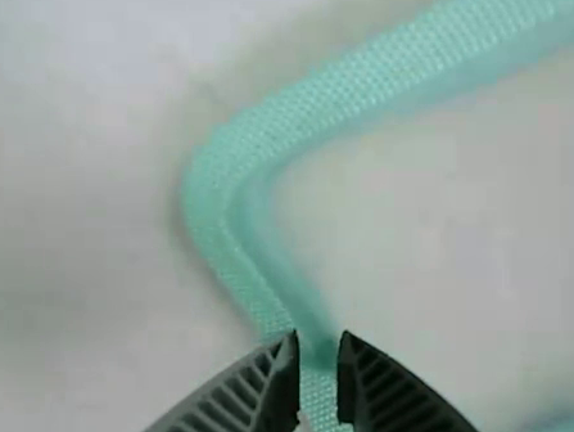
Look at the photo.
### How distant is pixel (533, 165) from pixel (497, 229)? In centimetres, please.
Estimated: 1.6 cm.

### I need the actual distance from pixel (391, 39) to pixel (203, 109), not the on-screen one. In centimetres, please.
The distance is about 4.2 cm.

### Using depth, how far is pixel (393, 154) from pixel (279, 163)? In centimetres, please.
Best guess: 2.5 cm.

